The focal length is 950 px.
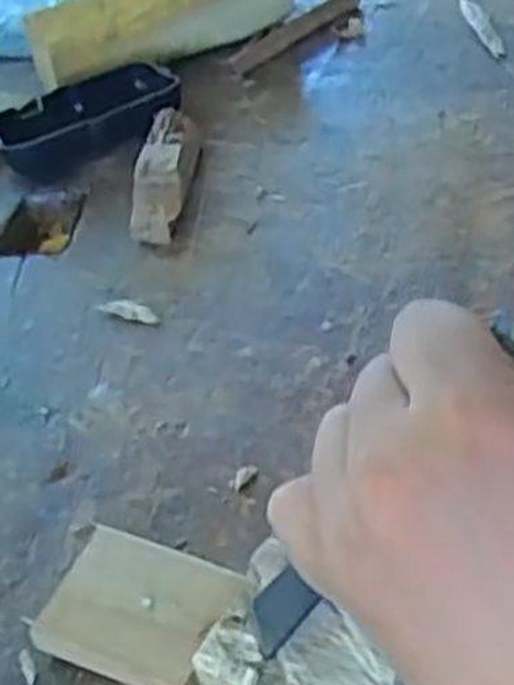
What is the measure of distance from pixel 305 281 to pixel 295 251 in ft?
0.08

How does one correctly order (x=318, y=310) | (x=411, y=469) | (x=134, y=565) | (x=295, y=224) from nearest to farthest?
(x=411, y=469), (x=134, y=565), (x=318, y=310), (x=295, y=224)

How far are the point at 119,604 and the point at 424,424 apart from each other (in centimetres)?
14.0

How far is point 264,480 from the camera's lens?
356 millimetres

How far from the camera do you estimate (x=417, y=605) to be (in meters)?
0.22

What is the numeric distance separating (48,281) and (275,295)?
11.2 centimetres

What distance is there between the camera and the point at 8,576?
0.33m

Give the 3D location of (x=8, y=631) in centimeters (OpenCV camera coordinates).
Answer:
(-8.2, 9.6, 31.6)

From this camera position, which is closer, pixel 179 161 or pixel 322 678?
pixel 322 678

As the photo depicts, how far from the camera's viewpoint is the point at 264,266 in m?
0.45

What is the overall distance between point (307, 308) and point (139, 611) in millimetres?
171

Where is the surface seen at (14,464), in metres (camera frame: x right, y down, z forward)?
(-0.095, 0.048, 0.375)

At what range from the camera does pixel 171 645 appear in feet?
0.96

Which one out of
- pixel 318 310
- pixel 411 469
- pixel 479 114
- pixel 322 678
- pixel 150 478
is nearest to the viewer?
pixel 411 469

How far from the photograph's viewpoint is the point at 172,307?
17.30 inches

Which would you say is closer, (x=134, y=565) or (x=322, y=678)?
(x=322, y=678)

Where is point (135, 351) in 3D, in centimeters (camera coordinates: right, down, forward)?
(-5.3, 0.4, 41.7)

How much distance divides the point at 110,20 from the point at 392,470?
1.503 feet

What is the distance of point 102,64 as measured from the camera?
1.946 feet

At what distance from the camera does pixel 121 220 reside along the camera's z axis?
0.49 m

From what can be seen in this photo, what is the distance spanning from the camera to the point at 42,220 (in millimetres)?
524

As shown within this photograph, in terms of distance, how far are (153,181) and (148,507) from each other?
194mm

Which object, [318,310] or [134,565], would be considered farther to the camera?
[318,310]
